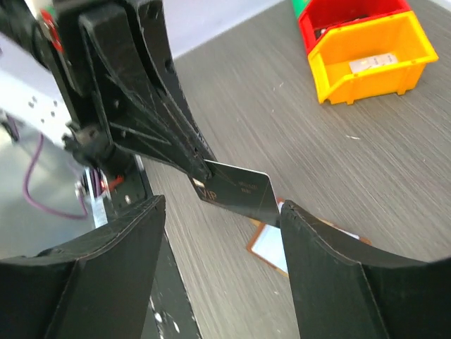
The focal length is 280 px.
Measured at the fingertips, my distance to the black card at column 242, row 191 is 0.04 meters.
